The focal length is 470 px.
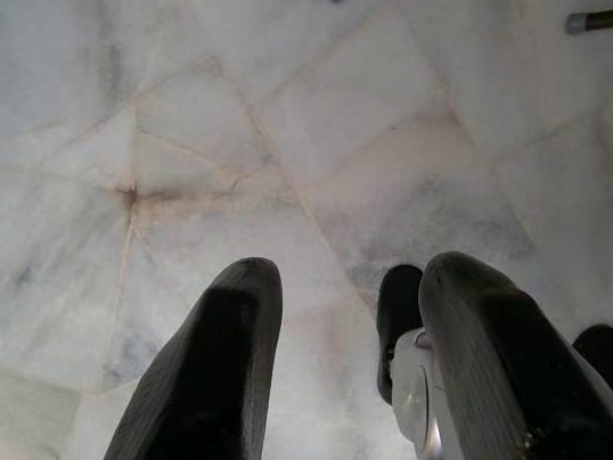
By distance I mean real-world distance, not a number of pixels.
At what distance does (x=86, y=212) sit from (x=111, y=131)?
0.418ft

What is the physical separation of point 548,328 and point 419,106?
62.8 centimetres

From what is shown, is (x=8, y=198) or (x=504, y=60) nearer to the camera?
(x=504, y=60)

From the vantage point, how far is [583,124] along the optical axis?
0.636m

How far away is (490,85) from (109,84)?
556mm

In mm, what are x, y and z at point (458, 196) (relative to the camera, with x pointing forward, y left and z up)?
(649, -214, 47)

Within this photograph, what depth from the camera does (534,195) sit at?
640mm

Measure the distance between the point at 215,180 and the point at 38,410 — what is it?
446 mm

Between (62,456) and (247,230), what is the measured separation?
1.469ft

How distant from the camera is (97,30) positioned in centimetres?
71.3

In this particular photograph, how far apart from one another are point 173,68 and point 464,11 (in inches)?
16.78

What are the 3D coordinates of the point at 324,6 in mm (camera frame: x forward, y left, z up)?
(674, -26, 322)

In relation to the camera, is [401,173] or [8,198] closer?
[401,173]

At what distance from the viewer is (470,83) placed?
2.137 ft

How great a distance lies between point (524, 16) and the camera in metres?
0.646

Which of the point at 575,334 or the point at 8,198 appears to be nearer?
the point at 575,334

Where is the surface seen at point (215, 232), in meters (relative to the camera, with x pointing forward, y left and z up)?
(0.685, 0.132, -0.004)

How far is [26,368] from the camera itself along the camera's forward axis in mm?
714

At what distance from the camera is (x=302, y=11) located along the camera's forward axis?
0.678 m

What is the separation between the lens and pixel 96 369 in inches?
27.60

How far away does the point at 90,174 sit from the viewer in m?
0.710
